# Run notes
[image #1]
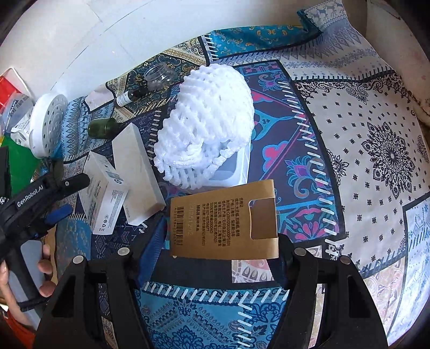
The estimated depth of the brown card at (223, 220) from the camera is 0.087 m.
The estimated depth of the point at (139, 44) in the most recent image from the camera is 0.231 m.
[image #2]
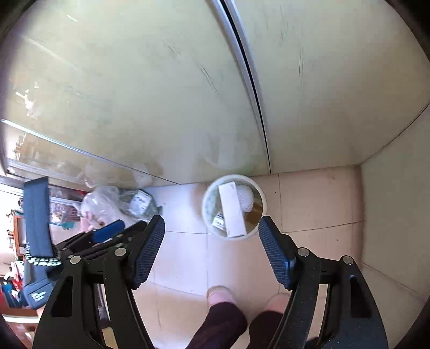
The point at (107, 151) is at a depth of 0.243 m.
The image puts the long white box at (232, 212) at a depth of 0.424 m.
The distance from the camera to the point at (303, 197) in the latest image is 0.470 m.
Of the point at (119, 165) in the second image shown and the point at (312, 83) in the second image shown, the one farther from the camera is the point at (119, 165) in the second image shown.
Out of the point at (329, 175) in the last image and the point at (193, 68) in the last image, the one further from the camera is the point at (329, 175) in the last image.
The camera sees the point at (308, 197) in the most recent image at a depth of 0.465 m.
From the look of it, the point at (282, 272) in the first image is 0.067 m from the camera.
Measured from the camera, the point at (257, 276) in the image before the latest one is 0.123 m away.
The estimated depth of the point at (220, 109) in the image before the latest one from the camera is 0.096 m.
